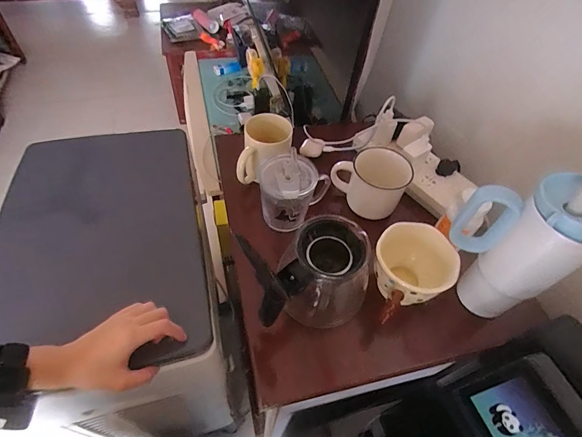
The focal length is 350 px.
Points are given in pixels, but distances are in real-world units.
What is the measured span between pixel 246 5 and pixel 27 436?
7.228 feet

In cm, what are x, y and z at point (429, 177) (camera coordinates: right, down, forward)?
(24.8, -7.2, 62.2)

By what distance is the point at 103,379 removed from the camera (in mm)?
391

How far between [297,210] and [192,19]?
1.795m

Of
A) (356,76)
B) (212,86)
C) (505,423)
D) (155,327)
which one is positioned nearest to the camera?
(505,423)

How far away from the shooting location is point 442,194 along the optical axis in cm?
60.7

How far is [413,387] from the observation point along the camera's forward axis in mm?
601

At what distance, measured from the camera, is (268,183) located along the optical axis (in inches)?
19.91

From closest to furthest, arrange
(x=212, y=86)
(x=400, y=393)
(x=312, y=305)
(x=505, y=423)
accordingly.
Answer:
1. (x=505, y=423)
2. (x=312, y=305)
3. (x=400, y=393)
4. (x=212, y=86)

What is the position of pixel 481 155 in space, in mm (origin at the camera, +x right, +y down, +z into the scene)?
(380, -126, 695)

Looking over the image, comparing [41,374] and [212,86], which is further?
[212,86]

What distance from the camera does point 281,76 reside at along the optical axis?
1.396 metres

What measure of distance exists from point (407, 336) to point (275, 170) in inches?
14.81

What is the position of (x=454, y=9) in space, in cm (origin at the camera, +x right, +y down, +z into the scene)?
(34.0, -43.3, 72.1)

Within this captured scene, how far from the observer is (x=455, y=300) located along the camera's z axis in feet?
1.929

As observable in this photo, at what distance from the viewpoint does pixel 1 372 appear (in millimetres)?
339

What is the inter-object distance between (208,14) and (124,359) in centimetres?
192.8

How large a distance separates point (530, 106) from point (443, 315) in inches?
15.92

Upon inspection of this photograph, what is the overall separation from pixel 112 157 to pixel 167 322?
1.374 feet

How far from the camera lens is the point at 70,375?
0.379 metres

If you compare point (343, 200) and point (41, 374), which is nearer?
point (41, 374)

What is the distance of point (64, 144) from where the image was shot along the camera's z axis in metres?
0.645

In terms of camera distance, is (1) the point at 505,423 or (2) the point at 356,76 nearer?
(1) the point at 505,423
